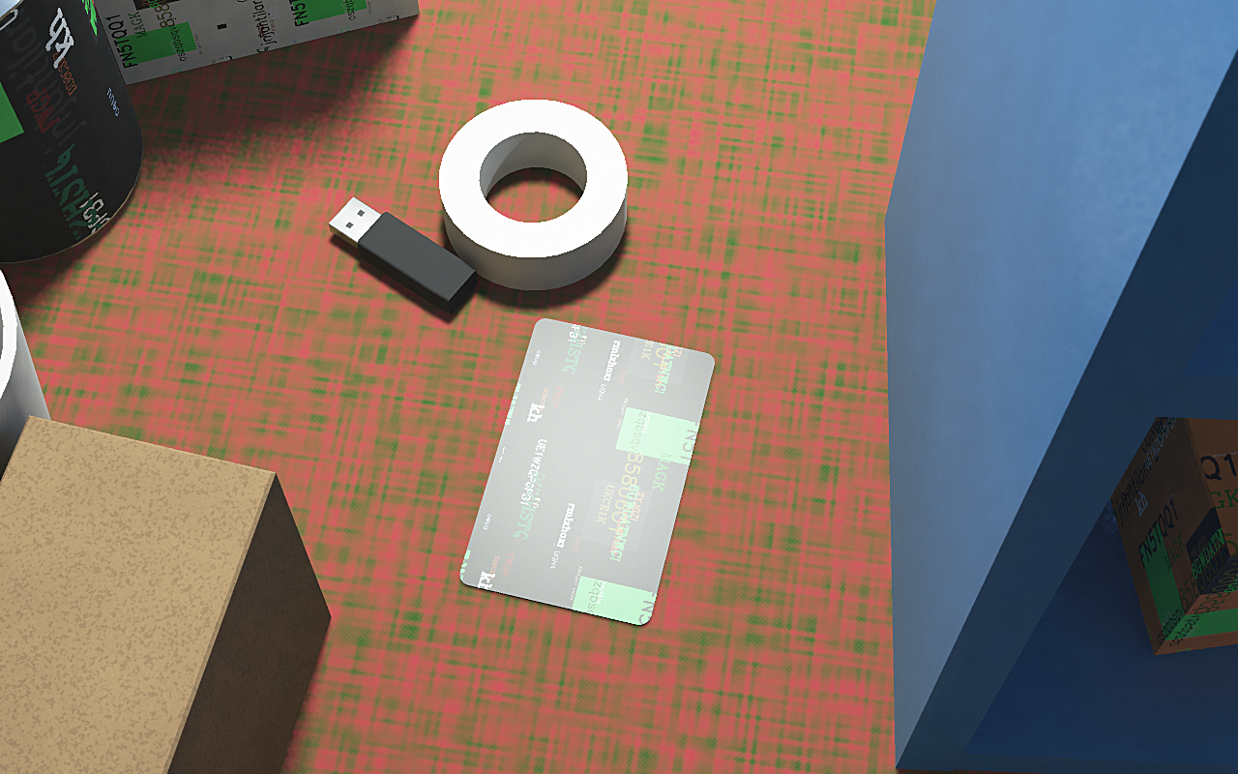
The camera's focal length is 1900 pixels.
How far into the scene is the plug at (405,254), counting from the camera?
1. 56 cm 2. 115 cm
1.
Estimate how far from the lens the point at (419,515) is.
1. 53 cm 2. 106 cm
1.
distance from camera to the card at (589,472)?
1. 54 cm 2. 90 cm 3. 252 cm 4. 151 cm
1.
i need the depth for the point at (263,130)
1. 28 cm 2. 59 cm 3. 13 cm
2.
